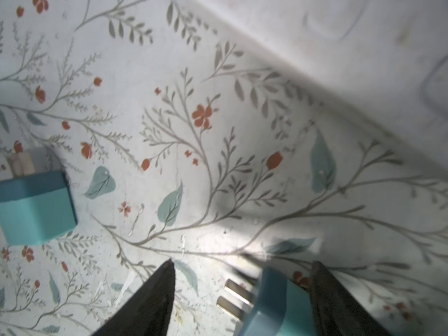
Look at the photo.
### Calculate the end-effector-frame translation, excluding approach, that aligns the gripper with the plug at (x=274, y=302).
1.6 cm to the right; 0.8 cm down

